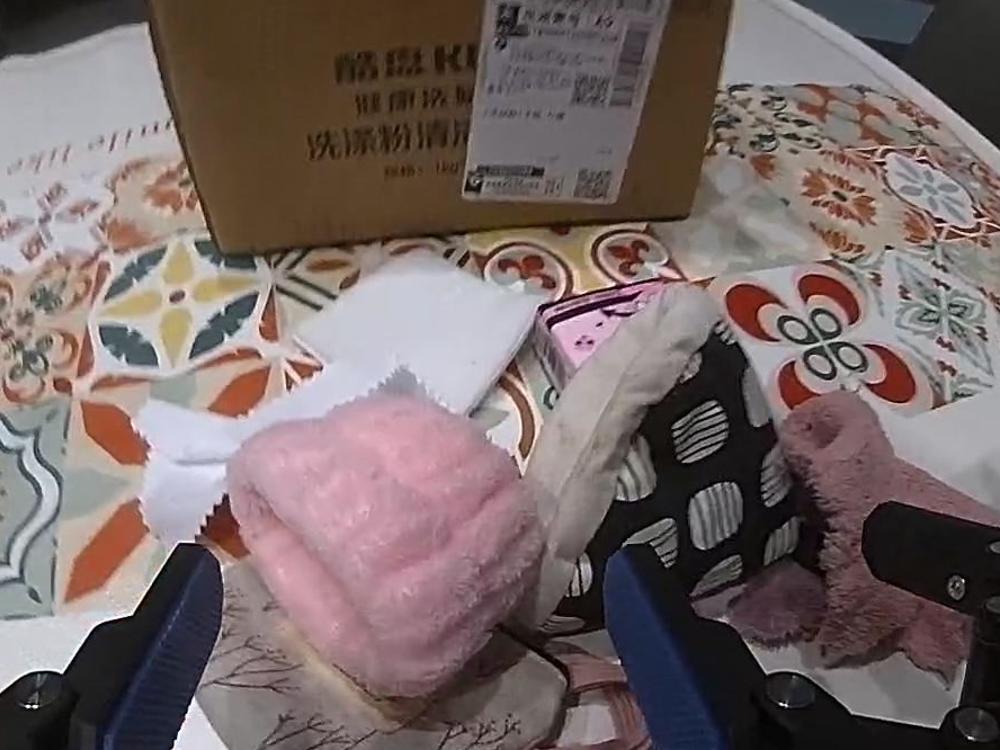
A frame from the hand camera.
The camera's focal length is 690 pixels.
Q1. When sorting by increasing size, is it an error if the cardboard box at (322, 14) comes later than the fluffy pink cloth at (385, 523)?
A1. No

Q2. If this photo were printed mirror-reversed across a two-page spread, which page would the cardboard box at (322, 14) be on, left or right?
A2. Right

